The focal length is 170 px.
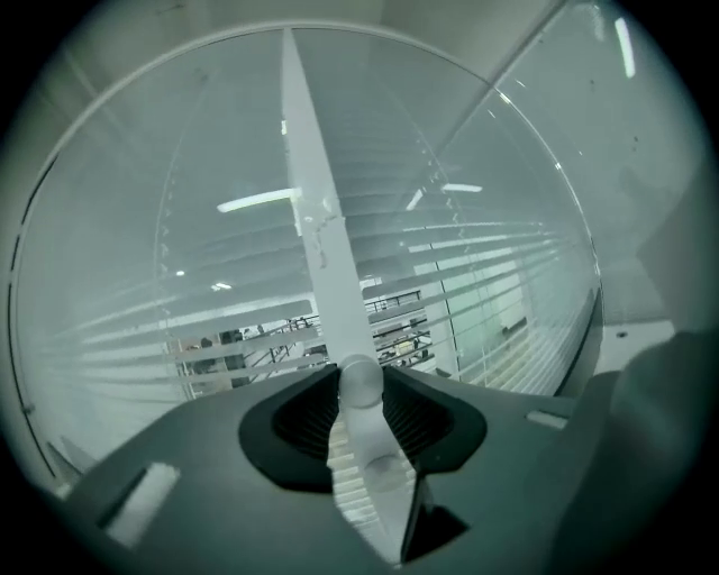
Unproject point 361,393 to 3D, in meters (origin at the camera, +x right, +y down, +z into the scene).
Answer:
(0.001, 0.071, 0.100)

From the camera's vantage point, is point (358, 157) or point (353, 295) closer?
point (353, 295)

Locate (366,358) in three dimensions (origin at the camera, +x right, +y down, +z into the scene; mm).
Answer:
(5, 51, 110)

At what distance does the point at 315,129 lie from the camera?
0.419ft

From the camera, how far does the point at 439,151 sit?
202 millimetres

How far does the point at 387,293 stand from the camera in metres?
0.144

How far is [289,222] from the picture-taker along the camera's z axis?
0.127 meters

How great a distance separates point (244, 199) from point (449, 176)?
0.247 m

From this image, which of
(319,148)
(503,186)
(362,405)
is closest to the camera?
(362,405)

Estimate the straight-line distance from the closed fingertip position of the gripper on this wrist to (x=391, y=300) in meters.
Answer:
0.056

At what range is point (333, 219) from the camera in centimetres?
11.6

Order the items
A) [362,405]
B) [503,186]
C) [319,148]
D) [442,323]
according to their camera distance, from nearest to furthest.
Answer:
1. [362,405]
2. [319,148]
3. [442,323]
4. [503,186]

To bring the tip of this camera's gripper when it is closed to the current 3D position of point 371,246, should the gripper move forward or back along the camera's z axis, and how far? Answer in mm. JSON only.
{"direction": "forward", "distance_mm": 38}

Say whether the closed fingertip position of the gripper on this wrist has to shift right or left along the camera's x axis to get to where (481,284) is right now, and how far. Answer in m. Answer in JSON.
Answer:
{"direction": "right", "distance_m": 0.136}

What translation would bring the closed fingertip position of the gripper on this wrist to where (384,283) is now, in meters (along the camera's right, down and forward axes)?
(0.014, -0.054, 0.035)

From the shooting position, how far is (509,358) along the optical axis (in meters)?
0.171

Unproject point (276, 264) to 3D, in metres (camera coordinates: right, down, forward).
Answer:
(-0.064, -0.016, 0.124)

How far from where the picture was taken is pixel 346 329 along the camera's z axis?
4.22 inches

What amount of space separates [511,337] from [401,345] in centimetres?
17.6

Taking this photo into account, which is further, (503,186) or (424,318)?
(503,186)

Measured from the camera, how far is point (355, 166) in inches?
6.29

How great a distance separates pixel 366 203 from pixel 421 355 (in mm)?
152

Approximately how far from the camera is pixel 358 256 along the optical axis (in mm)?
144

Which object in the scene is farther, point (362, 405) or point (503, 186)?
point (503, 186)

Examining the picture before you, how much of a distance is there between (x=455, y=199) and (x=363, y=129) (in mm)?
150

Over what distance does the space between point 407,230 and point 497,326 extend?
16.2 cm

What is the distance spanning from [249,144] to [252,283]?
14.4 cm
